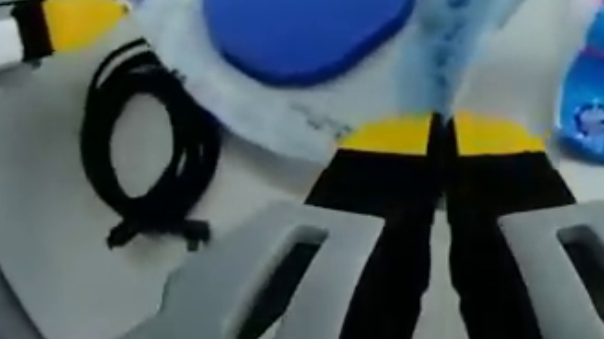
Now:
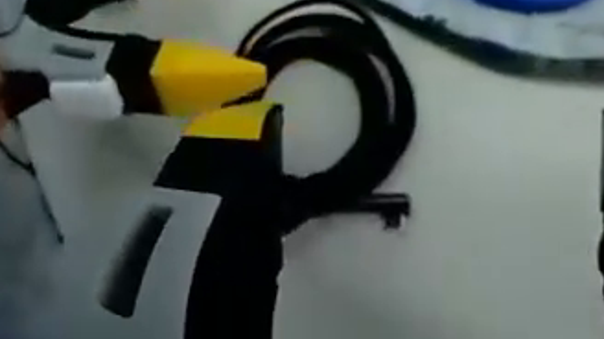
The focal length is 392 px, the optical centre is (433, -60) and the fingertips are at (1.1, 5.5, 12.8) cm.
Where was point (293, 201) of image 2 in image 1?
[126, 216]
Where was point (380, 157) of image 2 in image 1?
[189, 187]
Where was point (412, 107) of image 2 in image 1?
[217, 143]
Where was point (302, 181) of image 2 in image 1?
[131, 200]
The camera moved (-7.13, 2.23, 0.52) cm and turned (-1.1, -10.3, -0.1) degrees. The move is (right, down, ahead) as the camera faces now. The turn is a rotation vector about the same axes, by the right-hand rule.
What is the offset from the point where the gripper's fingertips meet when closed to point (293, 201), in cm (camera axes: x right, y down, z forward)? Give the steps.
Same point in image 1: (126, 216)
Lens distortion: too large to triangulate
Estimated depth ≈ 13.3 cm
Right of the camera ≈ -6.0 cm
Down from the camera ≈ 11.3 cm
From the fingertips = (right, down, depth) - fingertips = (-6.0, 11.3, 13.3) - (1.1, 5.5, 12.8) = (-7.1, 5.8, 0.5) cm
Is that point where the fingertips would close? no
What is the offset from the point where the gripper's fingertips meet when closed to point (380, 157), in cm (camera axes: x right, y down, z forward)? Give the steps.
Same point in image 1: (189, 187)
Lens distortion: too large to triangulate
Estimated depth ≈ 14.9 cm
Right of the camera ≈ -2.3 cm
Down from the camera ≈ 9.4 cm
From the fingertips = (right, down, depth) - fingertips = (-2.3, 9.4, 14.9) - (1.1, 5.5, 12.8) = (-3.4, 3.9, 2.1) cm
Is that point where the fingertips would close? no
